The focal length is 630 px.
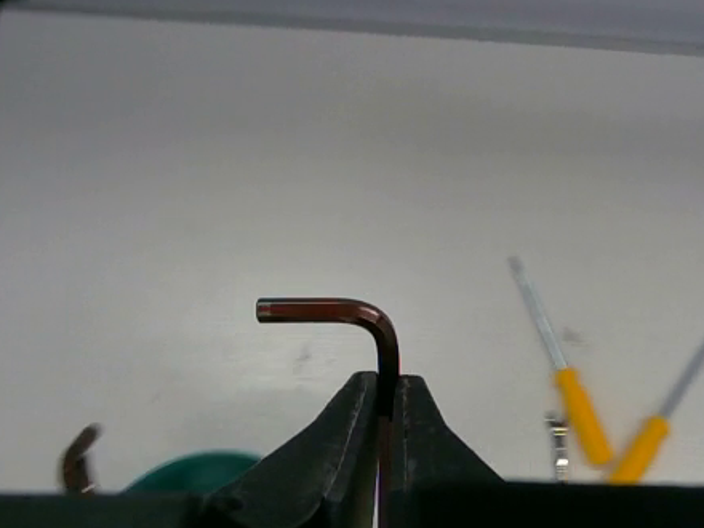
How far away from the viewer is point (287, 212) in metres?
0.489

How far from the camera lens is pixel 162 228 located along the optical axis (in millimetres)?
490

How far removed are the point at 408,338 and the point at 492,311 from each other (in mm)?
64

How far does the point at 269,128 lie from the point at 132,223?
0.425 feet

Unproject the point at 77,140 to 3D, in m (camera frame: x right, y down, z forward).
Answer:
(-0.216, -0.097, 0.525)

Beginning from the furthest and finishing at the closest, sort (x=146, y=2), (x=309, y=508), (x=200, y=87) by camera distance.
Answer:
(x=146, y=2) > (x=200, y=87) > (x=309, y=508)

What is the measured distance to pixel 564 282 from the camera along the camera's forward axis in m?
0.454

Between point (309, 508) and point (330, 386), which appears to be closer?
point (309, 508)

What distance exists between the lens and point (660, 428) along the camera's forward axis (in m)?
0.398

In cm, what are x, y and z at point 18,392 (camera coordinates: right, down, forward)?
(-23.2, 9.1, 44.8)

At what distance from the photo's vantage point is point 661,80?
51.6 centimetres

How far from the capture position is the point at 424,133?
509mm

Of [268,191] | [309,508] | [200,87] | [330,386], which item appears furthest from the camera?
[200,87]

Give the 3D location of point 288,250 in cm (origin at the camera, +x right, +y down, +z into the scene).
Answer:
(-4.6, -0.9, 47.7)

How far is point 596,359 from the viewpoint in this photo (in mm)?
431

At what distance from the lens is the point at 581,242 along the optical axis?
1.526 feet

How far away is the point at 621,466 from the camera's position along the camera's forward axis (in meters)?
0.392

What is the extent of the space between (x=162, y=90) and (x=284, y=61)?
0.102 meters

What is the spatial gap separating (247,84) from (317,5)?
9.8cm

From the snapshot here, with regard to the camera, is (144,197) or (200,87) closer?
(144,197)

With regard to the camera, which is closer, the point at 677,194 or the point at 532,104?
the point at 677,194

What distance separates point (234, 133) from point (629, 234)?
0.320 m

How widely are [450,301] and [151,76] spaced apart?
0.311m
